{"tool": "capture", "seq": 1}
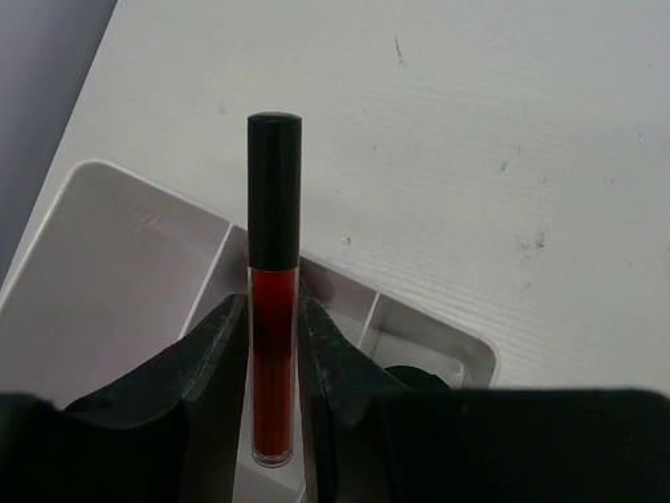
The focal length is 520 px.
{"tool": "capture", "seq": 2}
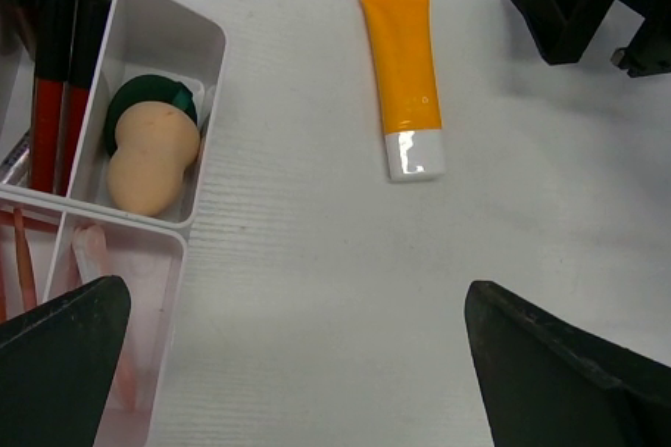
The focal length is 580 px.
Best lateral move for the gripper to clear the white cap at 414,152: left.
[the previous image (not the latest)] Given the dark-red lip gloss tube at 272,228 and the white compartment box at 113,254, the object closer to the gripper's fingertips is the dark-red lip gloss tube.
